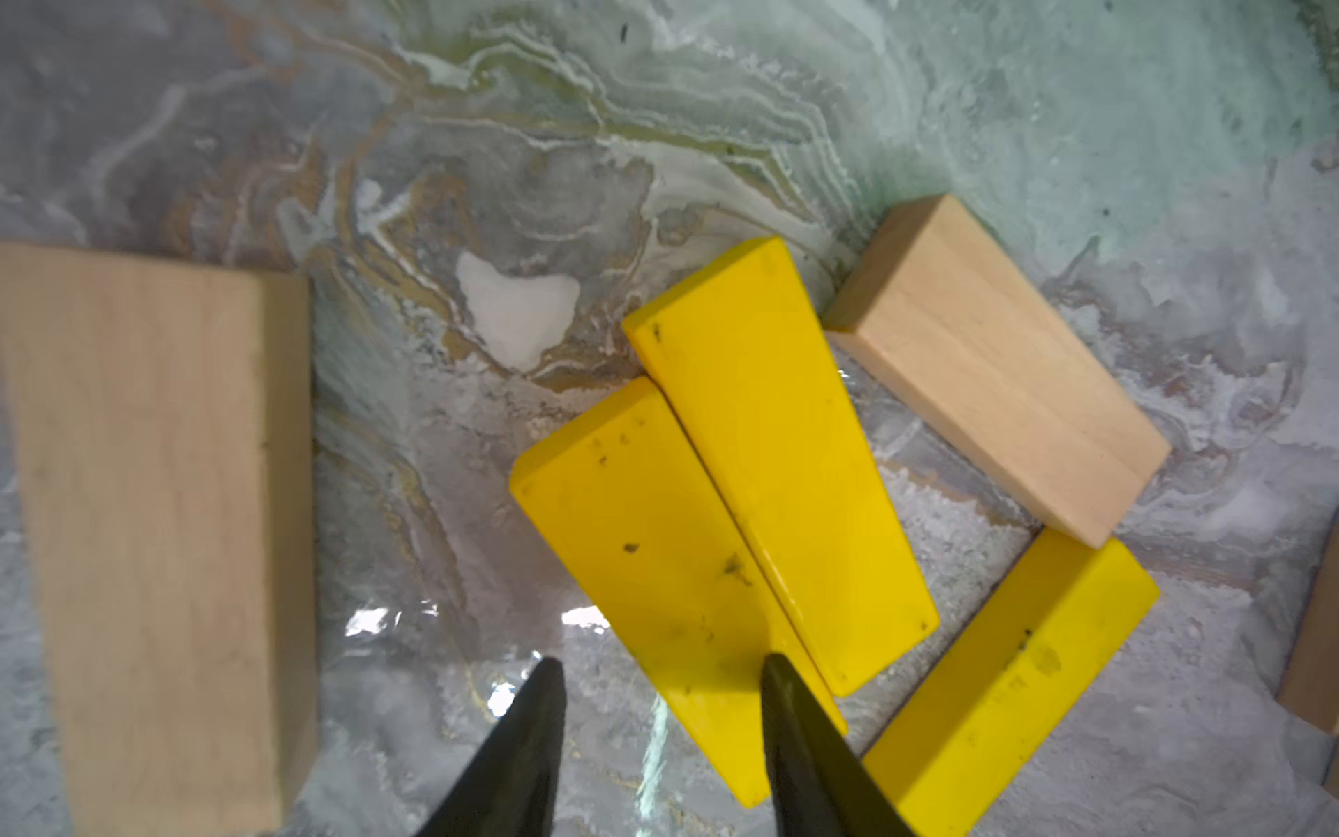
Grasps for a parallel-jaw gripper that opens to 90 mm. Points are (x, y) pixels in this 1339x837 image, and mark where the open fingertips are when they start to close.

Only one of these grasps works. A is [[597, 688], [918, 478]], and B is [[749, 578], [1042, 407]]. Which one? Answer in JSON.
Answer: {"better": "A", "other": "finger_hits_object"}

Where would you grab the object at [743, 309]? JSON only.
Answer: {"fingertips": [[588, 634], [882, 449]]}

